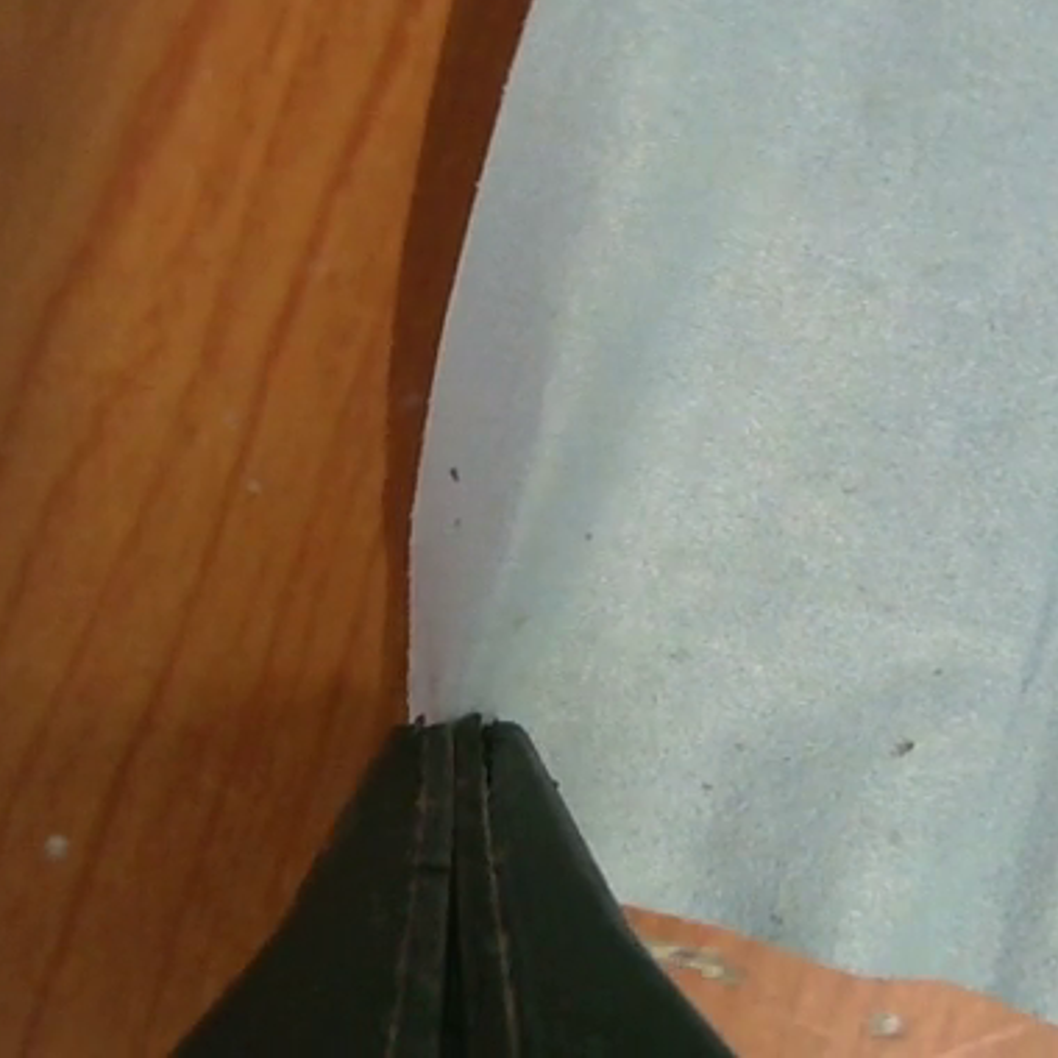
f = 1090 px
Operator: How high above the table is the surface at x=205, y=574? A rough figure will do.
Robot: 0.00 m
